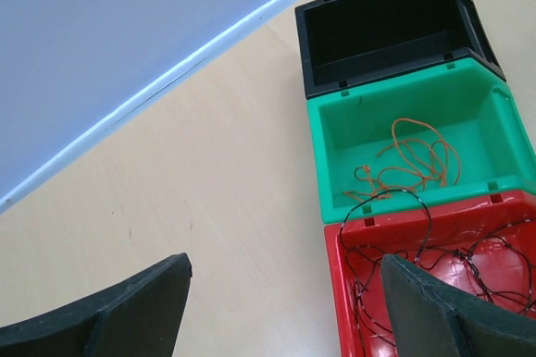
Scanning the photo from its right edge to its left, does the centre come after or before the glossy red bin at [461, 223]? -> after
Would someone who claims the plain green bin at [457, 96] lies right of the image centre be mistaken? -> no
